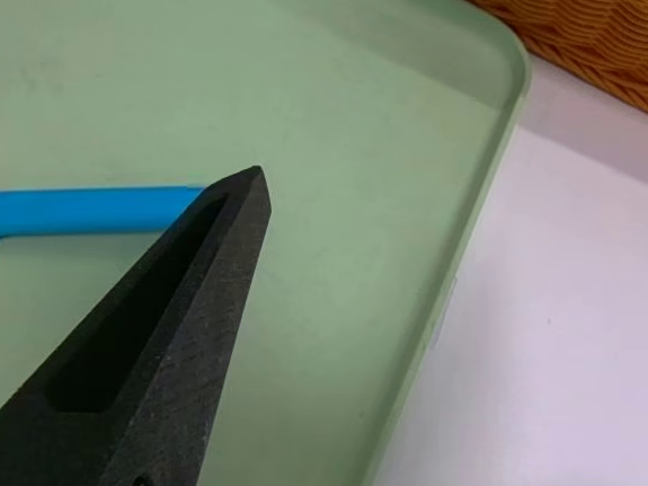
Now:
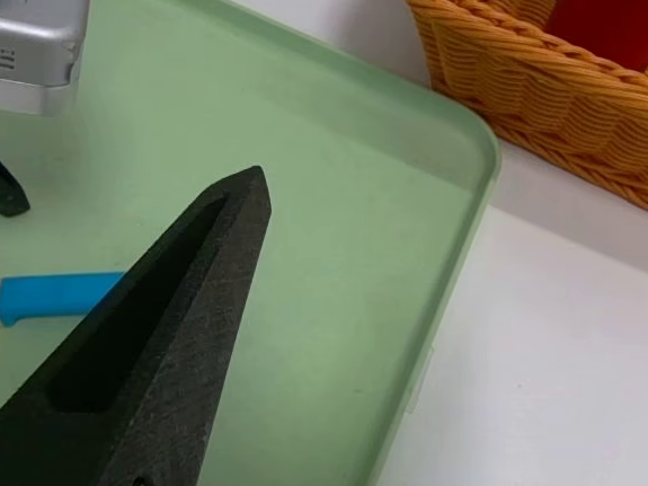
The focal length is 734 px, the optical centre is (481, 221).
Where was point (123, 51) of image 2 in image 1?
out of view
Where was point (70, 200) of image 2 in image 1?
[52, 107]
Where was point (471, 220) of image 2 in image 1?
[497, 143]
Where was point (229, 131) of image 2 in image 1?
[230, 36]
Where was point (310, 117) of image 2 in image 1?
[320, 23]
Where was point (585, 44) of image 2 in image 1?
out of view
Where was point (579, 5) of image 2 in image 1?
out of view
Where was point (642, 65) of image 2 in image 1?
out of view
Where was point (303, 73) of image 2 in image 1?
out of view
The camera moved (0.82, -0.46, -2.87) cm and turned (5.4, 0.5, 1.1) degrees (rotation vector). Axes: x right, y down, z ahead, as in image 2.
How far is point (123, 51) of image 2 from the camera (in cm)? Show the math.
In image 1: out of view, so can't triangulate
Depth: about 34.2 cm
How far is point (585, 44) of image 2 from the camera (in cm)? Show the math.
In image 1: out of view, so can't triangulate
Depth: about 35.2 cm
